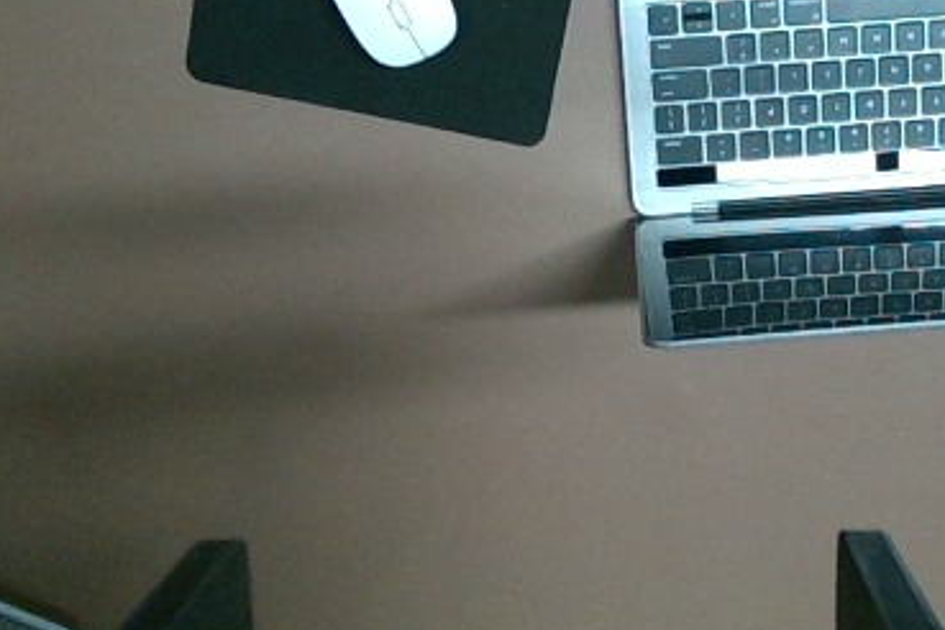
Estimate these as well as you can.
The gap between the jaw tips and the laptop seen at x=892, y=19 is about forty-five centimetres.
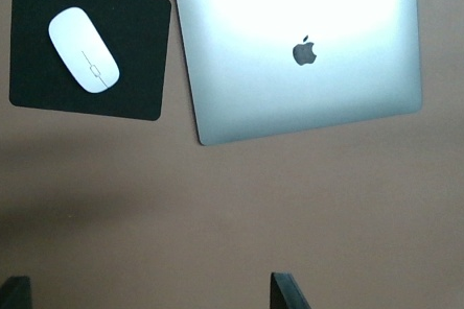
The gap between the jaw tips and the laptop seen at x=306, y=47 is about forty-four centimetres.
